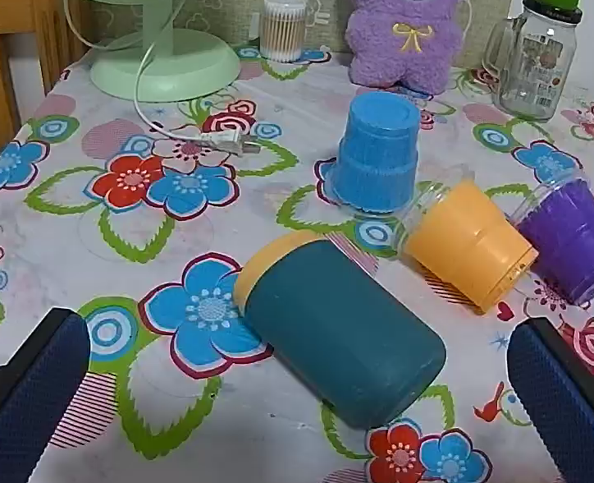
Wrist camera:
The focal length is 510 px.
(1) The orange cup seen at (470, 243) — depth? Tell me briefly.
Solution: Approximately 0.303 metres.
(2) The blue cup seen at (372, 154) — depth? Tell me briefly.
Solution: Approximately 0.354 metres.
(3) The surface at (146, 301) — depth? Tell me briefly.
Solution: Approximately 0.309 metres.
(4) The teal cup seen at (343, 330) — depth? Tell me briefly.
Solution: Approximately 0.247 metres.
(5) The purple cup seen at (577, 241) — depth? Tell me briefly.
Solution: Approximately 0.314 metres.
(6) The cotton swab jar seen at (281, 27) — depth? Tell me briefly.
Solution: Approximately 0.565 metres.
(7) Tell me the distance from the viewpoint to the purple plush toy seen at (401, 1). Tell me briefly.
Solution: 0.499 metres from the camera.
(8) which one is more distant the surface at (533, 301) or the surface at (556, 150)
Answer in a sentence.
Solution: I'd go with the surface at (556, 150).
